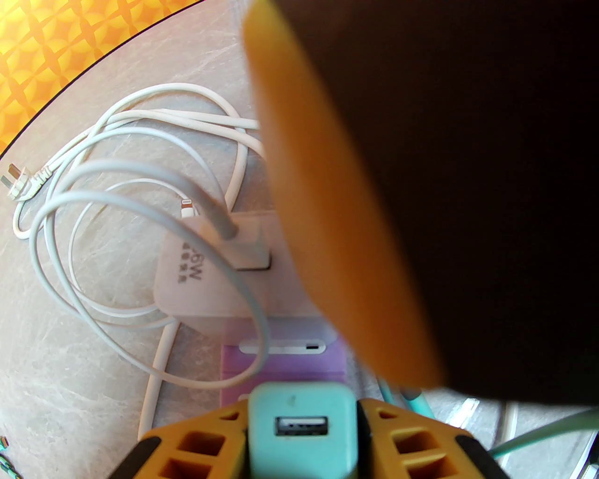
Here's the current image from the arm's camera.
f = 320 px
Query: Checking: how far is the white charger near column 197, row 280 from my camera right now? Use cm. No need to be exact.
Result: 7
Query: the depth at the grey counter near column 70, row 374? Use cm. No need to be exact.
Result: 14
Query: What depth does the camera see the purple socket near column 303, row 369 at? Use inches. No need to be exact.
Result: 4
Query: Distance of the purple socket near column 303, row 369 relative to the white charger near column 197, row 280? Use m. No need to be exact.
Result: 0.06
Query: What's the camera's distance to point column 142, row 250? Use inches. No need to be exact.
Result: 7
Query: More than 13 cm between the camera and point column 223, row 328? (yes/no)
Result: no
